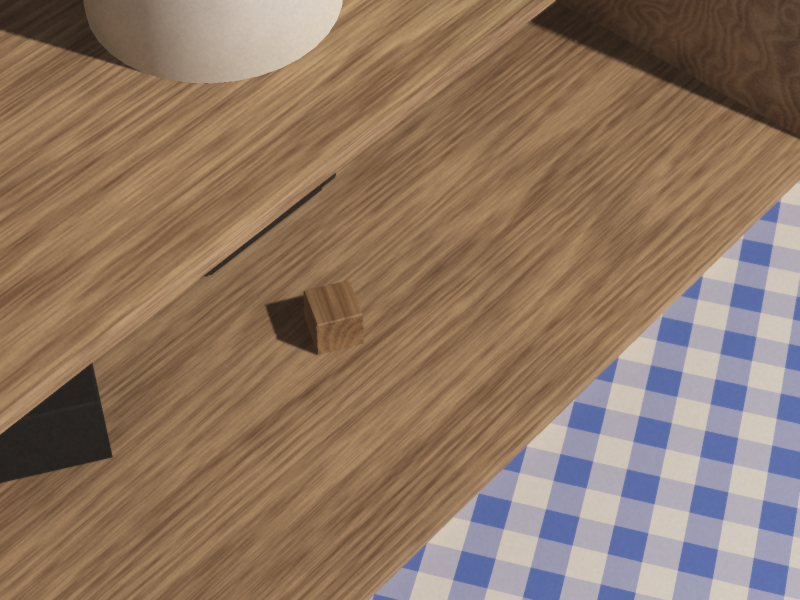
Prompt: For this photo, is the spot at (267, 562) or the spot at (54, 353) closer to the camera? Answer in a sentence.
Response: Of the spot at (267, 562) and the spot at (54, 353), nearest the camera position is the spot at (54, 353).

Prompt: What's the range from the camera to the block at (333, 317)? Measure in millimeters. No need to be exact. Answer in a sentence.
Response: From the viewpoint of this photo, the block at (333, 317) is 602 mm away.

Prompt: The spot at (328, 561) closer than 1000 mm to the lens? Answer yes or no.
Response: yes

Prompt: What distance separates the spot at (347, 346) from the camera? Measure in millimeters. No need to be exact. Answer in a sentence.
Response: The picture puts the spot at (347, 346) at a depth of 615 mm.

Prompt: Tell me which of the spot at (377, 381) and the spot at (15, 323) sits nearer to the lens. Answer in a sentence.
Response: Of the two, the spot at (377, 381) and the spot at (15, 323), the one nearest the camera is the spot at (15, 323).

